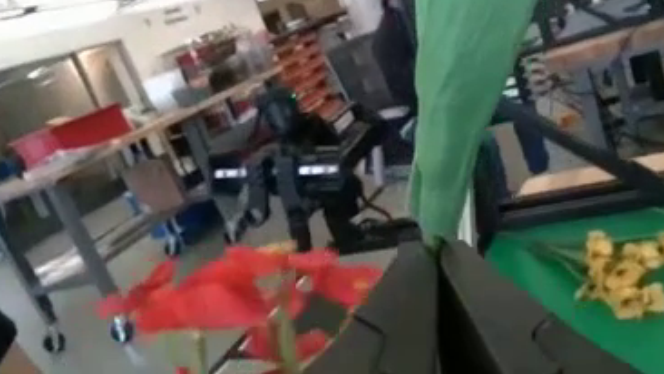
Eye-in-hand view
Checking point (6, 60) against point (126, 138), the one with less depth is point (126, 138).
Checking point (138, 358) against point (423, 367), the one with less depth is point (423, 367).
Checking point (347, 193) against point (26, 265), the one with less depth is point (347, 193).
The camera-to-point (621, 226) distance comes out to 0.7 meters.
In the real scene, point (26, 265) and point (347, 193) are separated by 3.2 meters, point to point.
